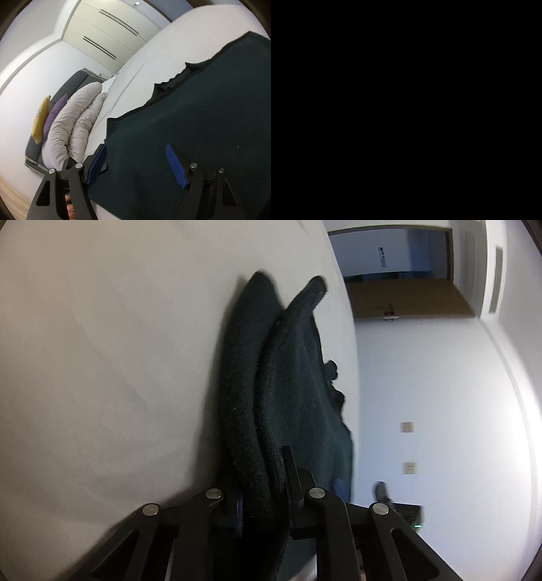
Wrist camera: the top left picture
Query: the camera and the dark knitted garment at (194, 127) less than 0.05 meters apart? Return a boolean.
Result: false
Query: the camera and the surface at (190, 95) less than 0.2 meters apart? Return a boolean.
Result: true
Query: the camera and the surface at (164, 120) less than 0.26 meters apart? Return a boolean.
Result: true
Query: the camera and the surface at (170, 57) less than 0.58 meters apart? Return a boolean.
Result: true
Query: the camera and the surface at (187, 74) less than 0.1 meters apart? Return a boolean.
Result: false
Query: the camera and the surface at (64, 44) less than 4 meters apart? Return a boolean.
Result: true
